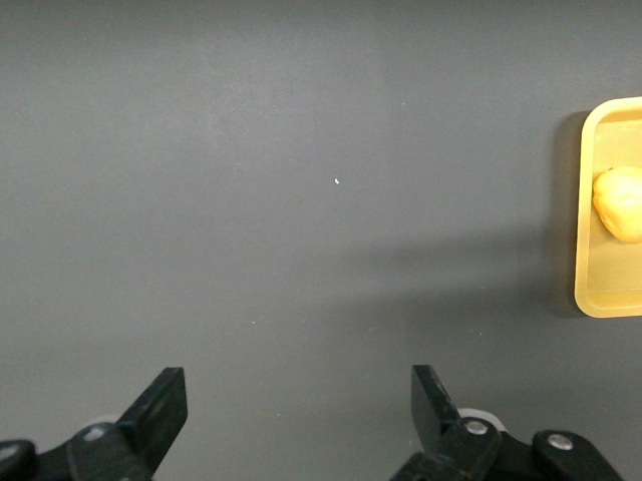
**Question:** The potato at (621, 203) — depth? In millimetres, please. Digits only.
**Answer:** 430

**Question:** Ranking the spot at pixel (440, 378) and the spot at pixel (233, 47) by distance from the camera, which comes out farther?
**Answer:** spot at pixel (440, 378)

**Question:** What distance is the spot at pixel (145, 79) from the camera at? In millimetres, please. Digits only.
**Answer:** 463

**Question:** How far from the camera would you say the spot at pixel (600, 28) is? In millimetres, please. Digits only.
**Answer:** 441

**Question:** Which is the far one, the spot at pixel (394, 387) or the spot at pixel (319, 94)?
**Answer:** spot at pixel (394, 387)

**Question:** Compute the depth of the spot at pixel (574, 348) in camera coordinates. In millimetres, please. Digits only.
**Answer:** 519

**Question:** The spot at pixel (440, 378) and the spot at pixel (394, 387): distance? In millimetres, please. Digits only.
**Answer:** 64

